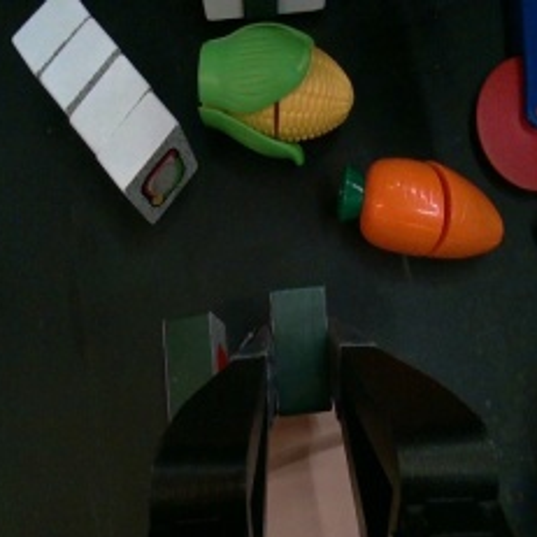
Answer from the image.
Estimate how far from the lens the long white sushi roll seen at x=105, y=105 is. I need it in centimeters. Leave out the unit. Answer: 17.0
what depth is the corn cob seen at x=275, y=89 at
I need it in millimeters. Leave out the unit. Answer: 173
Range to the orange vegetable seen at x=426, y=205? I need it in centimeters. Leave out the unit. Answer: 17.1
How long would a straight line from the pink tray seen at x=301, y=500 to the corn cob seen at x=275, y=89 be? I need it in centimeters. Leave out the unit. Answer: 14.9
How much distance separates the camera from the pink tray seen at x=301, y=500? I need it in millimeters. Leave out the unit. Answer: 177
